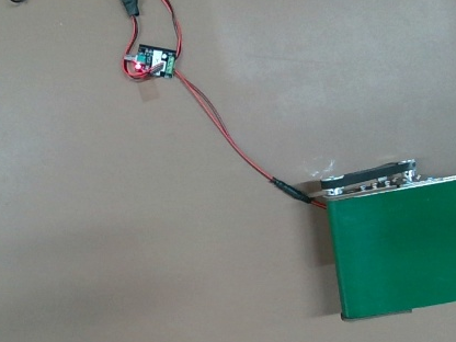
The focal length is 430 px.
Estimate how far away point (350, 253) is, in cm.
50.7
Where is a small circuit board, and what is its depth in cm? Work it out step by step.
Pixel: (157, 58)
Edge pixels: (135, 57), (175, 65)
Apparent span = sqrt((175 - 135)^2 + (65 - 57)^2) = 41 px
Actual span ≈ 5.2 cm
Depth = focal length * actual span / apparent span = 430 * 5.2 / 41 = 54.5 cm
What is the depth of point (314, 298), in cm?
58.8
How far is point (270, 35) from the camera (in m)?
0.539
